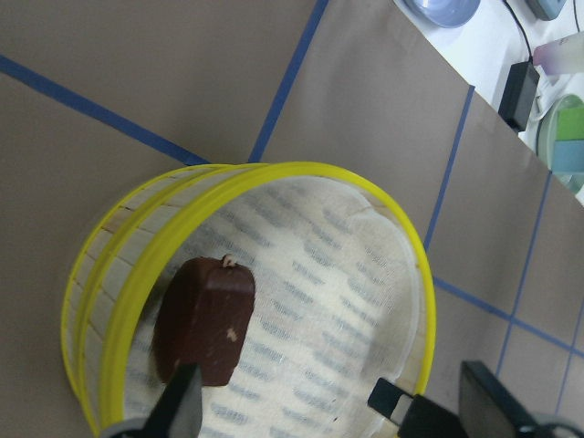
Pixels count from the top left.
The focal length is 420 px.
- quick check: the cloth liner seen at x=338, y=274 left or right of the tool tip
a. left b. right
- b
